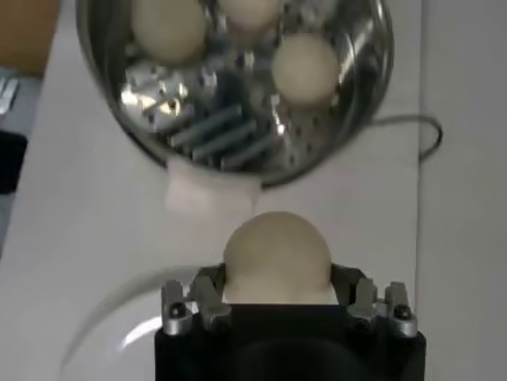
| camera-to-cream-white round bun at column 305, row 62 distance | 35 cm |
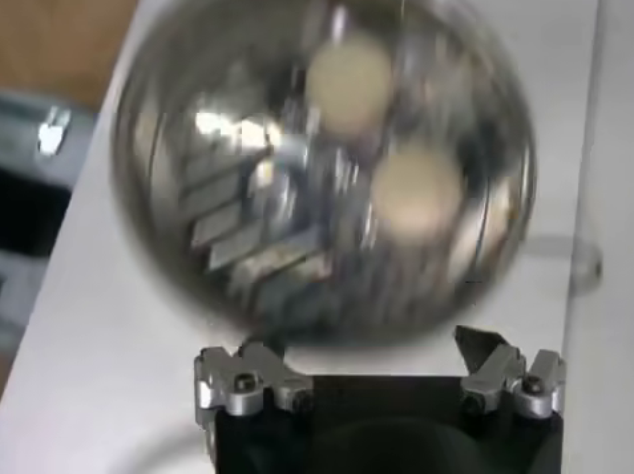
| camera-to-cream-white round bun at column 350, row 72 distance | 36 cm |
